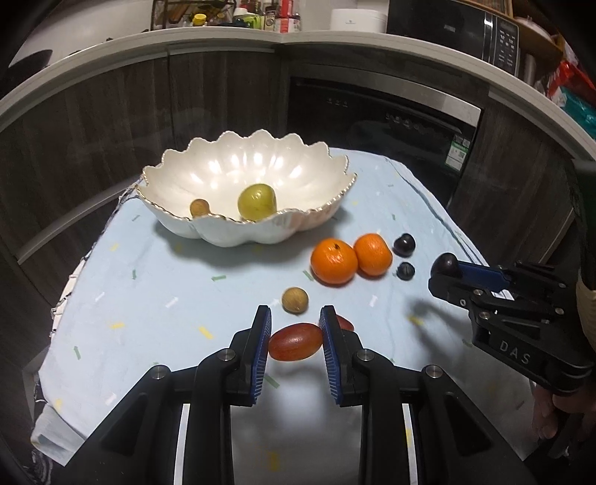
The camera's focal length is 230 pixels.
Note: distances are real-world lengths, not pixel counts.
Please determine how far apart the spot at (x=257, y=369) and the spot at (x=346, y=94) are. roughly 0.676 metres
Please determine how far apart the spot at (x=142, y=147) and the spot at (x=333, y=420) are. roughly 0.660 metres
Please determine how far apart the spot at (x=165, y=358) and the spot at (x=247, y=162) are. roughly 0.332 metres
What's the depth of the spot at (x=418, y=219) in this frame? 0.319 metres, roughly.
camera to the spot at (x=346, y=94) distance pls That's 0.515 metres.
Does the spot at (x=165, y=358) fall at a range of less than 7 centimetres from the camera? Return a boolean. false
